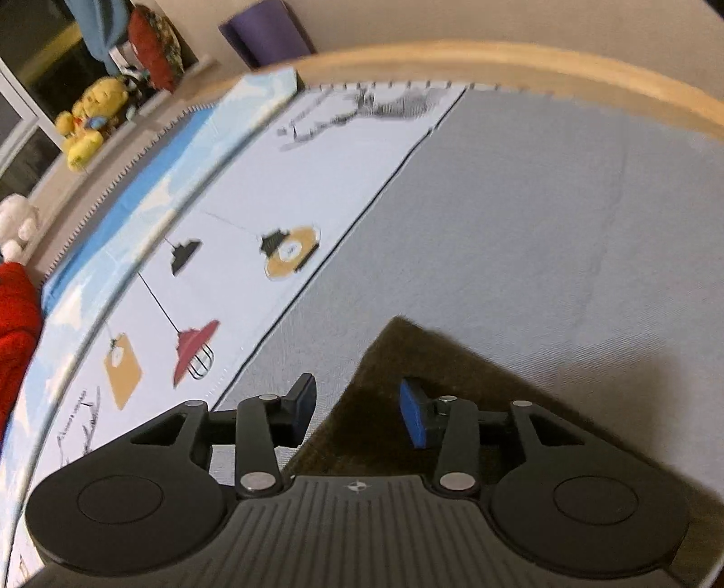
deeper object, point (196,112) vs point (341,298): Point (196,112).
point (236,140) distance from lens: 20.5 inches.
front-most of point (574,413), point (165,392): Point (574,413).
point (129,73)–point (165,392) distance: 51.9 inches.
